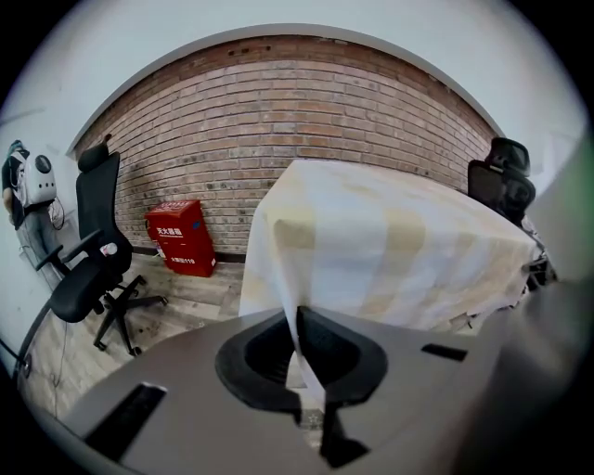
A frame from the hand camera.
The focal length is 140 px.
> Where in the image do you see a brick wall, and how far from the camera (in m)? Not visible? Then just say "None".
<277, 111>, 0.563 m
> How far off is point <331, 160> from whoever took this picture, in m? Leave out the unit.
0.702
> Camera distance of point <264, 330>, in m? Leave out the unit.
0.071
